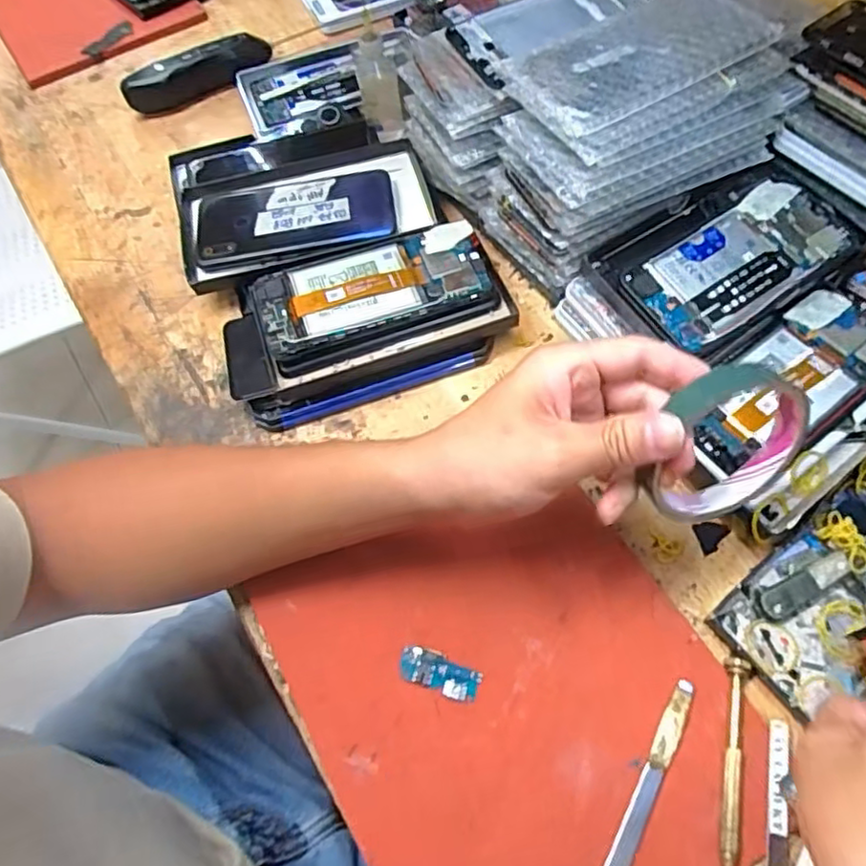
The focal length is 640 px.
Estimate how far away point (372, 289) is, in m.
0.455
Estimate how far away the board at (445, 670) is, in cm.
34.9
